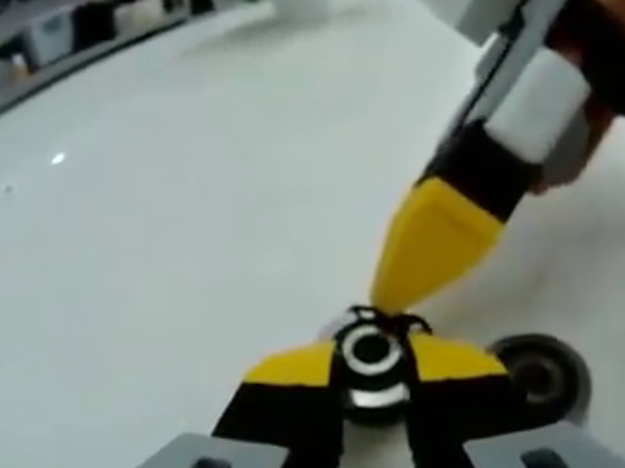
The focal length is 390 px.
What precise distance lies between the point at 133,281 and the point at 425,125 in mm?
234

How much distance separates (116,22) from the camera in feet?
6.251

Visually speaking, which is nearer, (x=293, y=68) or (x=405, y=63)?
(x=405, y=63)

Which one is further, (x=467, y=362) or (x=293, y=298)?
(x=293, y=298)

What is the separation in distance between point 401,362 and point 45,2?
2685 millimetres

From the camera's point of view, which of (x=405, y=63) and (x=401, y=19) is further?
(x=401, y=19)

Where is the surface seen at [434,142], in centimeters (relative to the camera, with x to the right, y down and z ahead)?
(8.7, -6.4, 26.3)

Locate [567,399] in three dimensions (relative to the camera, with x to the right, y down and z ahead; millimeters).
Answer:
(76, 57, 97)

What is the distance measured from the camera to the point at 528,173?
0.322ft

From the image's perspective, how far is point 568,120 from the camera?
89mm

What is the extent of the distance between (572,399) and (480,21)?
5.96 inches

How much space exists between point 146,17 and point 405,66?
7.698 ft

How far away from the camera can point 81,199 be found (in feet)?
0.957

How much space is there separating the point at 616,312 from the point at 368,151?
19.2 cm

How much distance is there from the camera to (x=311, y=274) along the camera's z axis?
0.623 ft

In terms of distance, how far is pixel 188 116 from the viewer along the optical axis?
389 millimetres

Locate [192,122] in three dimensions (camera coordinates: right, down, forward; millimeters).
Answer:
(-125, -109, 373)

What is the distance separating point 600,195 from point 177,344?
9.47 inches

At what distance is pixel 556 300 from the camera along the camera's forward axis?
145 millimetres

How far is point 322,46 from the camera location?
520mm

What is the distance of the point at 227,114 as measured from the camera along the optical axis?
1.214 ft

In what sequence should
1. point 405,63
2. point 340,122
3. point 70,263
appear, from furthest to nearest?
point 405,63, point 340,122, point 70,263

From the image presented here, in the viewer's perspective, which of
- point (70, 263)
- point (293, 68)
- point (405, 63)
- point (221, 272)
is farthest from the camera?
point (293, 68)
